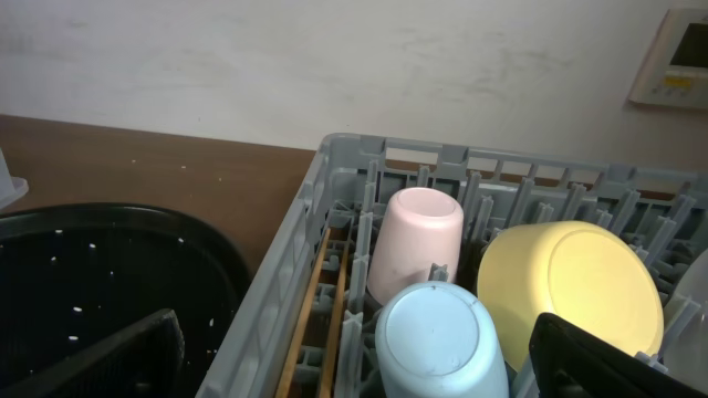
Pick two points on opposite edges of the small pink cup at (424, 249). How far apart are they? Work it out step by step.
Real size ≈ 6.1 cm
Edge pixels: (377, 240), (458, 256)
Size in pixels = √((458 − 377)² + (256 − 240)²) = 83 px
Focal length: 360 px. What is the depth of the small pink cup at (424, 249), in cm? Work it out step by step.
Depth = focal length × real size ÷ size in pixels = 360 × 6.1 ÷ 83 = 26.5 cm
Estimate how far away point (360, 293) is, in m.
0.261
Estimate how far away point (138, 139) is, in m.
0.619
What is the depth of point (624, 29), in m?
0.500
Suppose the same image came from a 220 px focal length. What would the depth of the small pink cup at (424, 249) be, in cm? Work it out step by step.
Depth = focal length × real size ÷ size in pixels = 220 × 6.1 ÷ 83 = 16.2 cm
